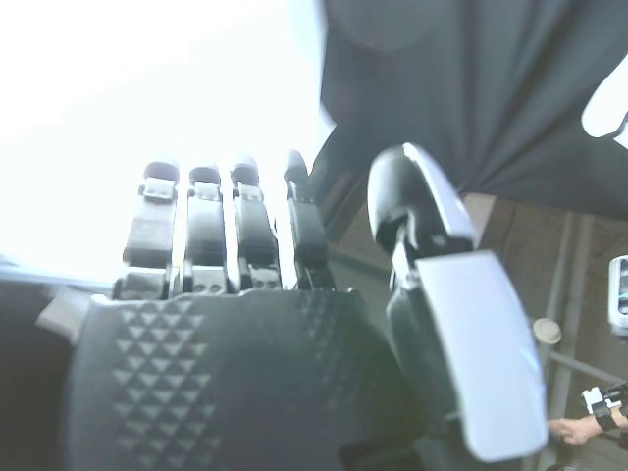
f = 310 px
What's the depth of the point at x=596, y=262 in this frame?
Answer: About 85.1 inches.
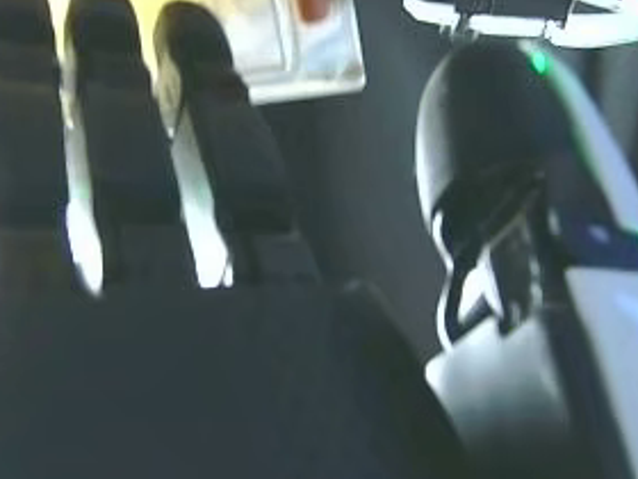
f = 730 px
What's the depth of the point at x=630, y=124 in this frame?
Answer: About 32.5 inches.
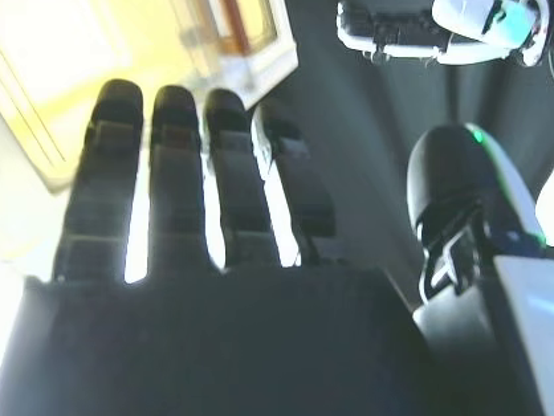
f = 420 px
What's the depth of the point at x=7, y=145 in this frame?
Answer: About 6.0 inches.
